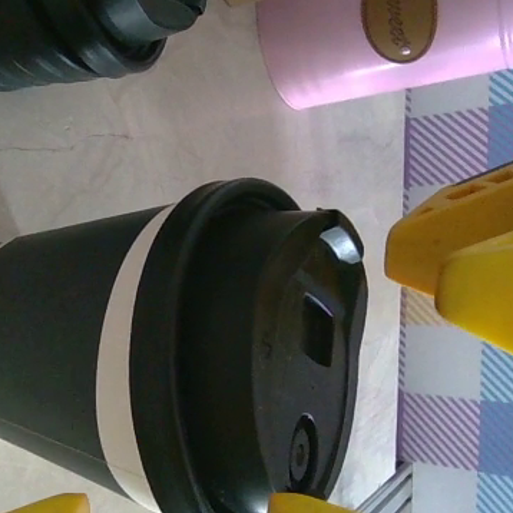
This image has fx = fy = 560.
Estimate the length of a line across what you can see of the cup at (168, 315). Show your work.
Physical span ≈ 7.6 cm
Edge pixels: (81, 476), (242, 180)
Span in pixels = √((242 − 81)² + (476 − 180)²) = 337 px
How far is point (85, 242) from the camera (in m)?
0.135
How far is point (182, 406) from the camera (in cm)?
10.6
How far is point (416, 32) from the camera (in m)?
0.312
